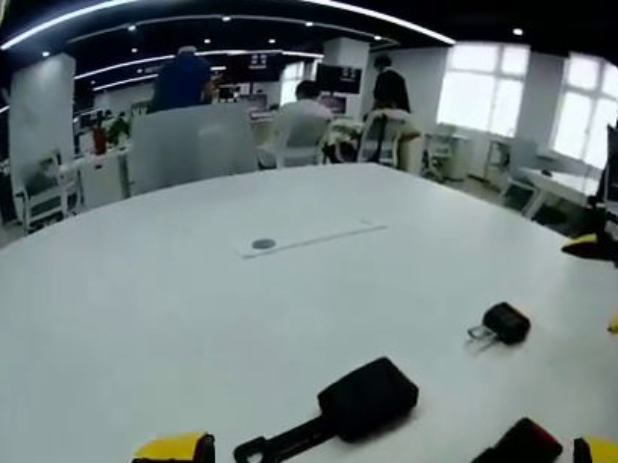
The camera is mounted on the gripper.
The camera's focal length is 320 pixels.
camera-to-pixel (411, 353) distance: 1.0 ft
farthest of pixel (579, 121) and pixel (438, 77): pixel (438, 77)
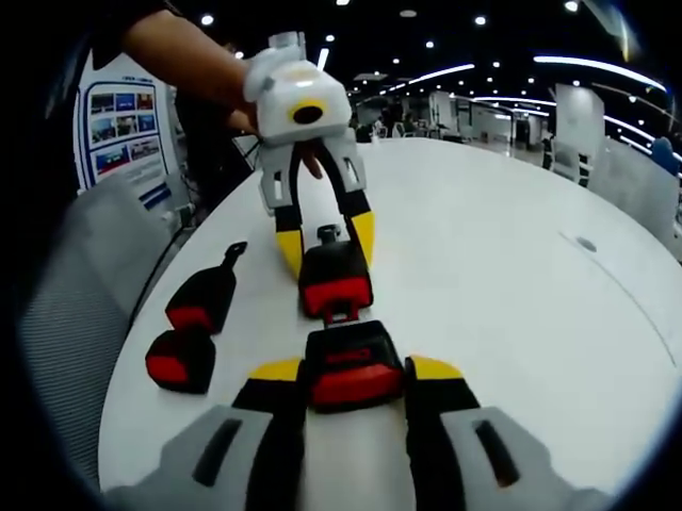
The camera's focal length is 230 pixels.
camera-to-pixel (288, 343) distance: 0.5 ft
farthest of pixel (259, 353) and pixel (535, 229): pixel (535, 229)
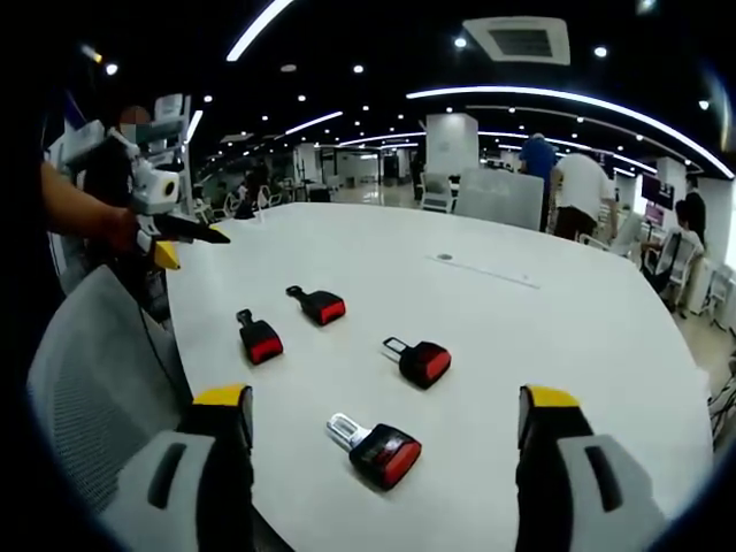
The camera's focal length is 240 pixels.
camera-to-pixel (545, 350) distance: 0.9 ft
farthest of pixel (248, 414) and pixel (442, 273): pixel (442, 273)
